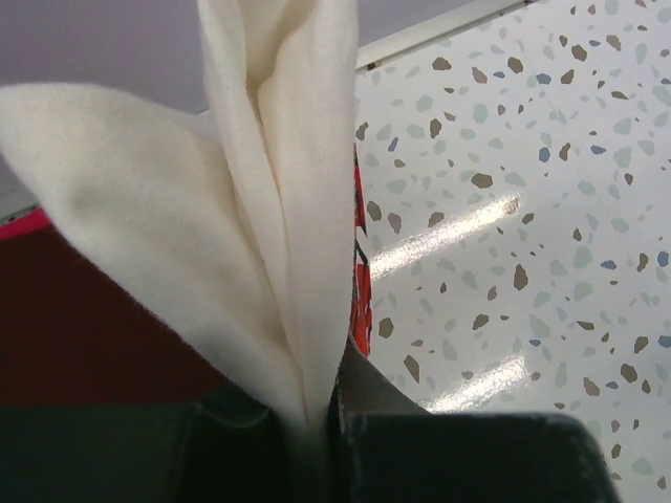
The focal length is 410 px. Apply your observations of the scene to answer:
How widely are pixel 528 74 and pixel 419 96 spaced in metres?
0.118

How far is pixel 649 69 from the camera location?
16.75 inches

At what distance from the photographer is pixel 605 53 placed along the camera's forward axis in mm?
426

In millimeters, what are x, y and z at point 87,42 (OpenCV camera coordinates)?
(-166, -139, 264)

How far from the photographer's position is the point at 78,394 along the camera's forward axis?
0.321 meters

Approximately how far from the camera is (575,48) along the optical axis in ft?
1.394

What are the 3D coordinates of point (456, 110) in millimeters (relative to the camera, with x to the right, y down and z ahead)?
(116, -146, 413)

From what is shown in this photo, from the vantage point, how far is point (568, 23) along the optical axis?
0.428 m

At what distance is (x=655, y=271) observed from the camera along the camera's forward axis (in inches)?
15.87

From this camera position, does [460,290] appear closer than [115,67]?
No

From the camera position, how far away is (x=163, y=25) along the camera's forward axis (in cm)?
27.9

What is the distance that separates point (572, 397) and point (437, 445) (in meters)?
0.432

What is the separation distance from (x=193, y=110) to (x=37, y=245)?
0.177 meters

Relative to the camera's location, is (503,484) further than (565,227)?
No

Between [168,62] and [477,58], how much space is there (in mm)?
300

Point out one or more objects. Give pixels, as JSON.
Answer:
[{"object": "cream-white t-shirt", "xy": [263, 210]}]

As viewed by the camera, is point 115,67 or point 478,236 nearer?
point 115,67

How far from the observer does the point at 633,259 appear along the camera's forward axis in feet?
1.324
